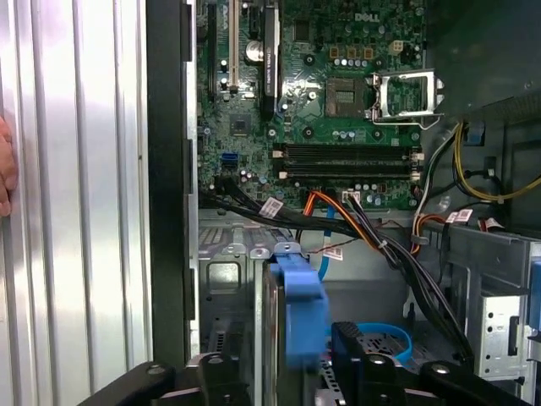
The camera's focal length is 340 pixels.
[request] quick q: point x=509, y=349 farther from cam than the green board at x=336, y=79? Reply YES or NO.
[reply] NO.
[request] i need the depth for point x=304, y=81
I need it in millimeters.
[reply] 351 mm.
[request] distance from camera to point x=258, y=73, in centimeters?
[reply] 34.2 cm.
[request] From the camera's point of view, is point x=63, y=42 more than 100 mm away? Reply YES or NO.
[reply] YES.
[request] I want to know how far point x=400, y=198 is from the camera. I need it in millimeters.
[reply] 370 mm.
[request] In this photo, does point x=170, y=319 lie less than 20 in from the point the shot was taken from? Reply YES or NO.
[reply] YES.
